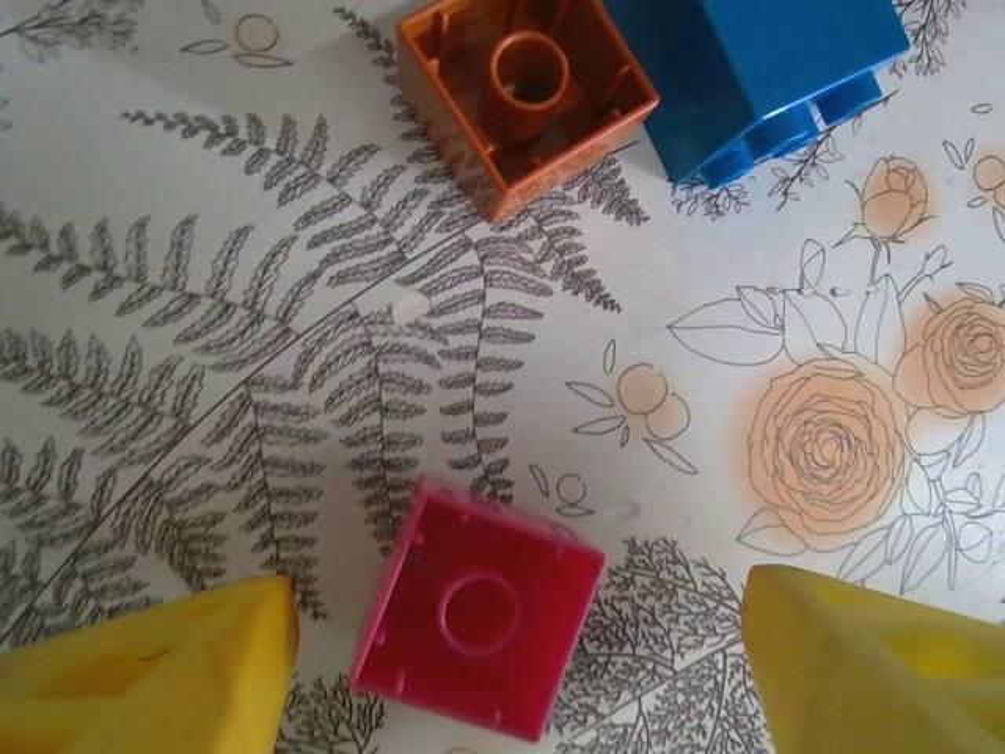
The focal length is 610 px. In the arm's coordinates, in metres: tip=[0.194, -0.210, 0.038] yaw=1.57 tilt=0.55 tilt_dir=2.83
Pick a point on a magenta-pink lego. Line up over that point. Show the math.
Magenta-pink lego: pixel (473, 624)
Where the gripper would land: (517, 598)
Offset right in the image ≈ -0.007 m
Offset up in the image ≈ -0.004 m
Image right, in the arm's axes = (cos(yaw), sin(yaw)) = (cos(1.57), sin(1.57)) = (0.001, 1.000)
Image up, in the arm's axes = (-sin(yaw), cos(yaw)) = (-1.000, 0.001)
Move = offset right * image right + offset up * image up = -0.007 * (0.001, 1.000) + (-0.004) * (-1.000, 0.001) = (0.004, -0.007) m
New position = tip + move = (0.194, -0.210) + (0.004, -0.007) = (0.198, -0.217) m
Length of the move = sqrt(0.004^2 + (-0.007)^2) = 0.008 m
Lined up already (within 0.02 m)? 0.008 < 0.02, so yes
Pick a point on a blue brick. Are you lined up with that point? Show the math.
Blue brick: pixel (741, 71)
Where the gripper would land: (517, 598)
Offset right in the image ≈ 0.035 m
Offset up in the image ≈ 0.081 m
Image right, in the arm's axes = (cos(yaw), sin(yaw)) = (cos(1.57), sin(1.57)) = (0.001, 1.000)
Image up, in the arm's axes = (-sin(yaw), cos(yaw)) = (-1.000, 0.001)
Move = offset right * image right + offset up * image up = 0.035 * (0.001, 1.000) + 0.081 * (-1.000, 0.001) = (-0.081, 0.035) m
New position = tip + move = (0.194, -0.210) + (-0.081, 0.035) = (0.113, -0.175) m
Length of the move = sqrt((-0.081)^2 + 0.035^2) = 0.088 m
Lined up (within 0.02 m)? 0.088 >= 0.02, so no
